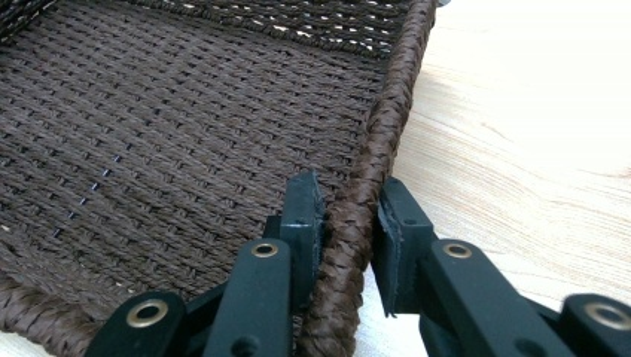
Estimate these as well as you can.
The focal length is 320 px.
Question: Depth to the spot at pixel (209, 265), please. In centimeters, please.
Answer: 18.0cm

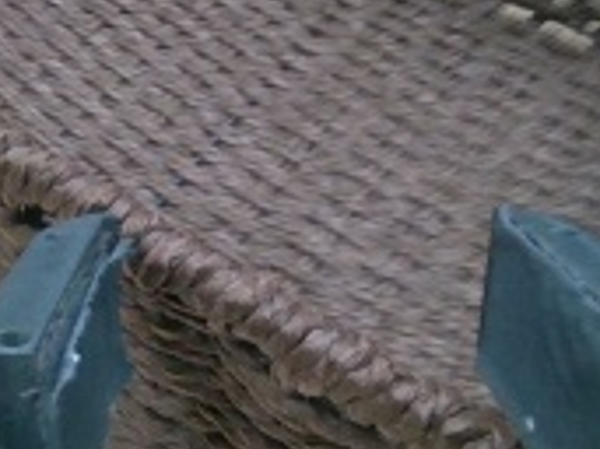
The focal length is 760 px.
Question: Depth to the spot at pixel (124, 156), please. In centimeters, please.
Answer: 25.2cm

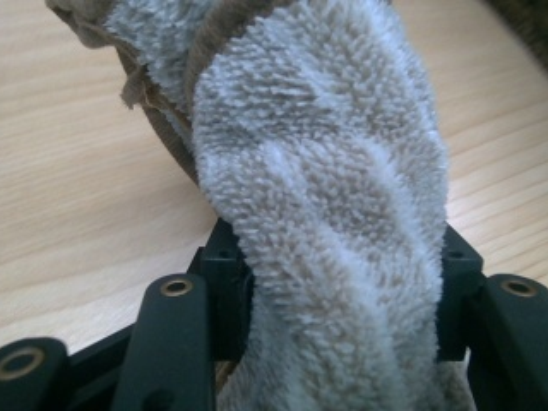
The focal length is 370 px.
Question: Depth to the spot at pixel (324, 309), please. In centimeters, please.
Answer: 7.0cm

